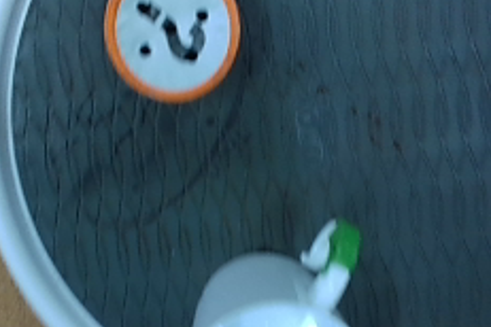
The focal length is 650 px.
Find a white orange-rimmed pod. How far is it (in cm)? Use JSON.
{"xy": [171, 20], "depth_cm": 24.8}
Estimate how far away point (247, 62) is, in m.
0.291
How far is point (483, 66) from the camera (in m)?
0.290
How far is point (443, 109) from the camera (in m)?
0.295
